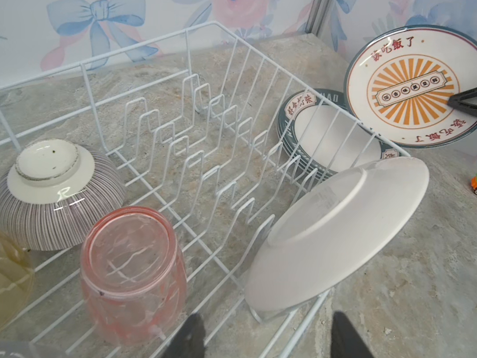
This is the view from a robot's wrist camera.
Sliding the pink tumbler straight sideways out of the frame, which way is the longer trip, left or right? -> right
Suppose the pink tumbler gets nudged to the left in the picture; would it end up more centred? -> no
